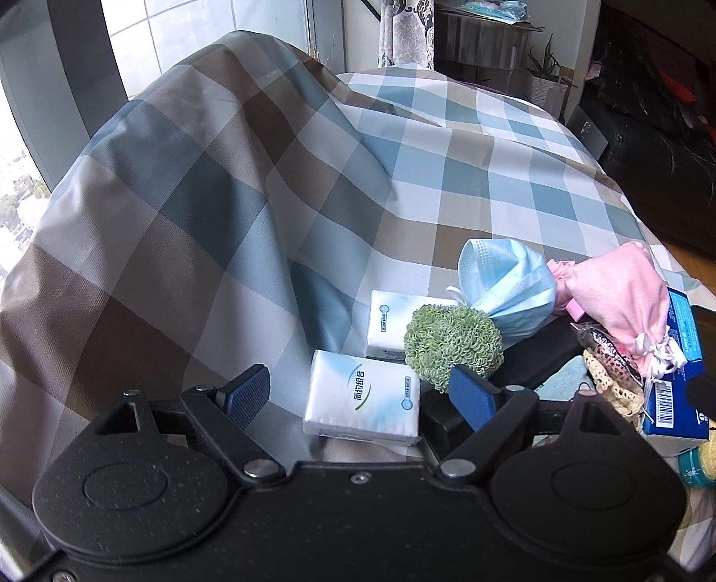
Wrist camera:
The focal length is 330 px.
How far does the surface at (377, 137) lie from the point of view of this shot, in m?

Around 0.412 m.

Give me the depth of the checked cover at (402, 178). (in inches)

Around 15.7 in.

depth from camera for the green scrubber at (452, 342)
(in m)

0.190 m or so.

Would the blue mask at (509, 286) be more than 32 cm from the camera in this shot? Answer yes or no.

No

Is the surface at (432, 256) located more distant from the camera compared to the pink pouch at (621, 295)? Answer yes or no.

Yes

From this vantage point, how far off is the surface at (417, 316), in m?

0.210 m or so.

